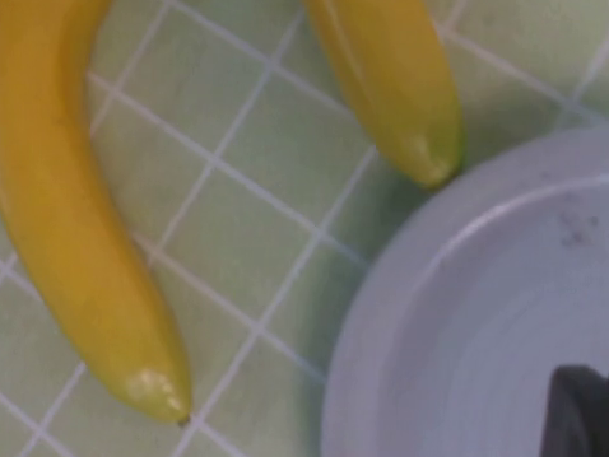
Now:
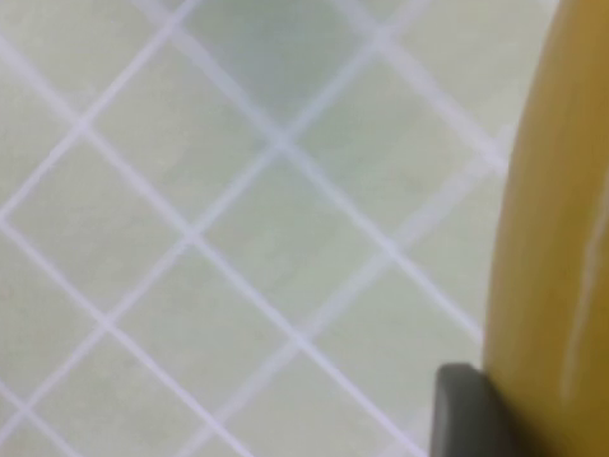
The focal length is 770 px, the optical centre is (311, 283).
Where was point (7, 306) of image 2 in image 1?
out of view
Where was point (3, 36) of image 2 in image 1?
out of view
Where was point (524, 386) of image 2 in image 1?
moved
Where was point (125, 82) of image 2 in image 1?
out of view
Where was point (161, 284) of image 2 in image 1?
out of view
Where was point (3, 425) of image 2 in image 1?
out of view
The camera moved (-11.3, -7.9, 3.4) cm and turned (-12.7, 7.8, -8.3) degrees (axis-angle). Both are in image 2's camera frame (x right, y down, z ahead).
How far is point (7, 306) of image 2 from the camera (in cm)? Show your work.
In image 1: out of view, so can't triangulate
Estimated depth ~ 25.4 cm
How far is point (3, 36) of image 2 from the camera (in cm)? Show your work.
In image 1: out of view, so can't triangulate
Estimated depth ~ 24.0 cm
